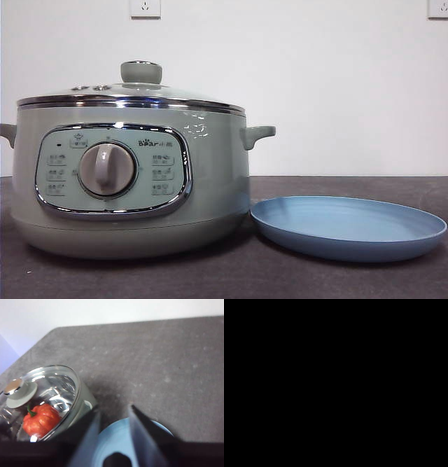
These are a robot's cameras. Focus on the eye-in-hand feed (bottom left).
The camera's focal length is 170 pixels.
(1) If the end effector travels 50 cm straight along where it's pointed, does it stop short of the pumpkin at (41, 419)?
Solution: no
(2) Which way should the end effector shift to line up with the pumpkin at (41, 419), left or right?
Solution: Left for the pumpkin at (41, 419).
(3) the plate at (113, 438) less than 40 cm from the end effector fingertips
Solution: yes
